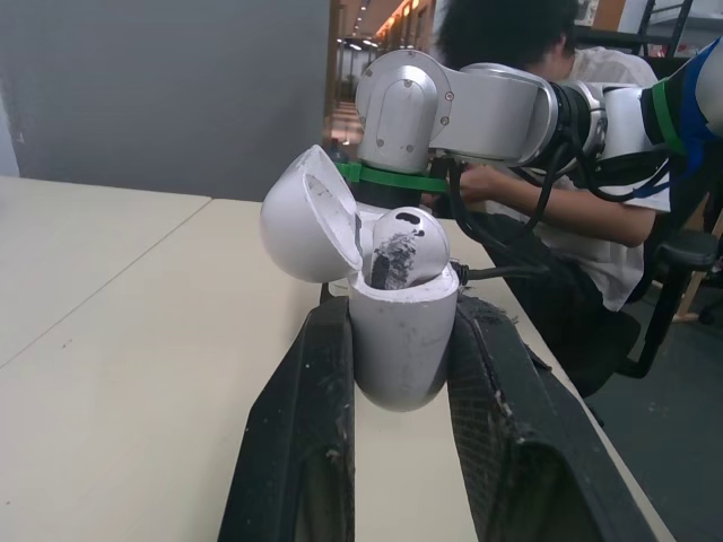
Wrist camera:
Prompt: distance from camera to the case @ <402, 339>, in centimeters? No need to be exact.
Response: 8 centimeters

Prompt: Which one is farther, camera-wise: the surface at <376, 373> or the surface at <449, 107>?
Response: the surface at <449, 107>

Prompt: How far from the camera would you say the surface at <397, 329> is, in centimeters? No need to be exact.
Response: 8 centimeters

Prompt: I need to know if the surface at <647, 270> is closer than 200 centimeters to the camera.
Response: yes

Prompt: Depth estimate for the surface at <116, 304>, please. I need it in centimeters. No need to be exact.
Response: 37 centimeters

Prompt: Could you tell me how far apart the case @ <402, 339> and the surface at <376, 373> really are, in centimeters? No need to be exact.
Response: 1 centimeter

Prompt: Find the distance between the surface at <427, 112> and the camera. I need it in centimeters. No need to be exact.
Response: 26 centimeters

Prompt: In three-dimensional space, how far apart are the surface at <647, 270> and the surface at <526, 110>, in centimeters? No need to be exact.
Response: 86 centimeters

